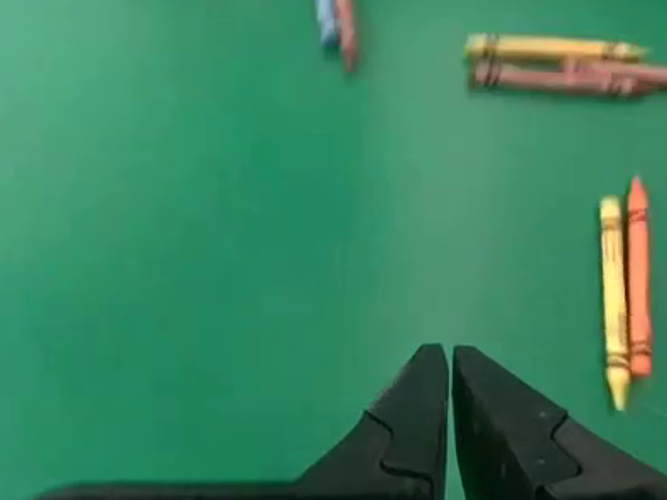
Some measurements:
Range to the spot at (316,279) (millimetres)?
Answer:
Its depth is about 234 millimetres.
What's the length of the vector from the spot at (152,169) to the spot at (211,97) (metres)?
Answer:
approx 0.045 metres
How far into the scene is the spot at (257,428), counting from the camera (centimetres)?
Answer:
I'd estimate 21.3 centimetres.
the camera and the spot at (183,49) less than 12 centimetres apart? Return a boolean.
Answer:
false
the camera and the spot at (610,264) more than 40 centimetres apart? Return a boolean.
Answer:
false
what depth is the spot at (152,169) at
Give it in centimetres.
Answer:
Estimated at 25.8 centimetres.
